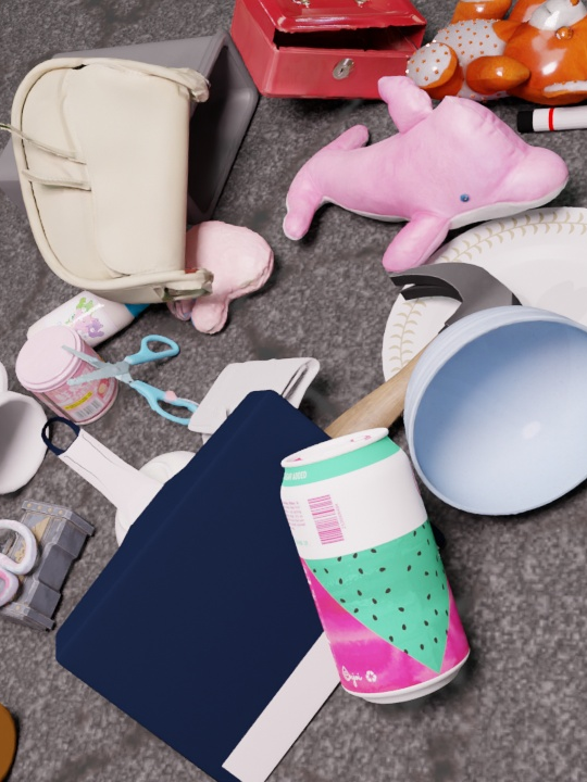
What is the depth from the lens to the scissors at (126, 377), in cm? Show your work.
Edges: (67, 380), (189, 422)
True size across the view ~ 11.4 cm
Size in the image = sqrt((189 - 67)**2 + (422 - 380)**2) = 129 px
Focal length ~ 1000 px
Depth = focal length * true size / size in the image = 1000 * 11.4 / 129 = 88.4 cm
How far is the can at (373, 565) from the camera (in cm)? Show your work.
Edges: (332, 439), (416, 698)
True size across the view ~ 18.1 cm
Size in the image = sqrt((416 - 332)**2 + (698 - 439)**2) = 272 px
Depth = focal length * true size / size in the image = 1000 * 18.1 / 272 = 66.5 cm
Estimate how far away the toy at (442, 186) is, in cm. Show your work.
Edges: (283, 227), (567, 168)
True size across the view ~ 24.6 cm
Size in the image = sqrt((567 - 283)**2 + (227 - 168)**2) = 290 px
Depth = focal length * true size / size in the image = 1000 * 24.6 / 290 = 84.8 cm
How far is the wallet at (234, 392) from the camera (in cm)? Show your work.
Edges: (191, 416), (320, 369)
True size across the view ~ 11.3 cm
Size in the image = sqrt((320 - 191)**2 + (416 - 369)**2) = 137 px
Depth = focal length * true size / size in the image = 1000 * 11.3 / 137 = 82.5 cm
